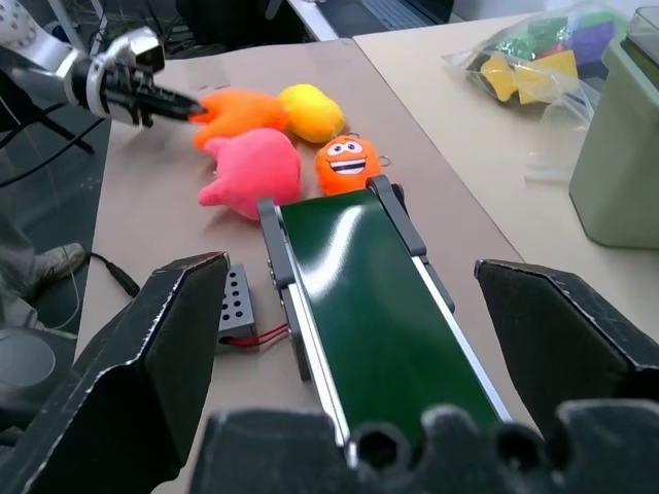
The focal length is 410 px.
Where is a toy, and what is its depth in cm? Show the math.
Position in the image: (259, 160)
Endpoints: (216, 168), (299, 178)
Span in pixels = √((299 − 216)² + (178 − 168)²) = 84 px
True span ≈ 8.2 cm
Distance from the camera = focal length × true span ÷ span in pixels = 410 × 8.2 ÷ 84 = 40.0 cm
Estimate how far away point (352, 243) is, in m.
0.310
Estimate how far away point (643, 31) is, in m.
0.340
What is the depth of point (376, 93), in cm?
57.7
